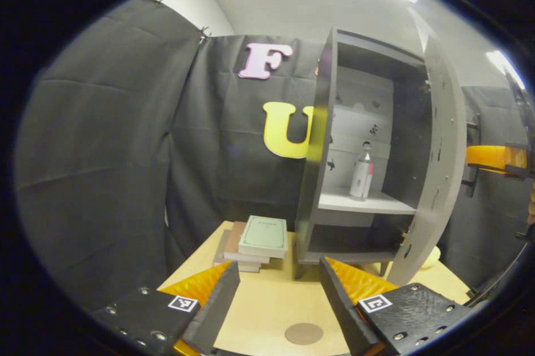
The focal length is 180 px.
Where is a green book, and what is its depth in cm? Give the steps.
Location: (264, 239)
Endpoints: (242, 233), (287, 239)
Apparent size = sqrt((287 - 242)^2 + (239 - 233)^2) = 45 px
Real size: about 17.0 cm
Distance = focal length * real size / apparent size = 180 * 17.0 / 45 = 68.0 cm
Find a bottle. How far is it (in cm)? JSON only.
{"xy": [363, 164], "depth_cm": 54.2}
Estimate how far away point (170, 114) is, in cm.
80.2
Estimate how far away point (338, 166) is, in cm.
74.0
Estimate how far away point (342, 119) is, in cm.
71.9
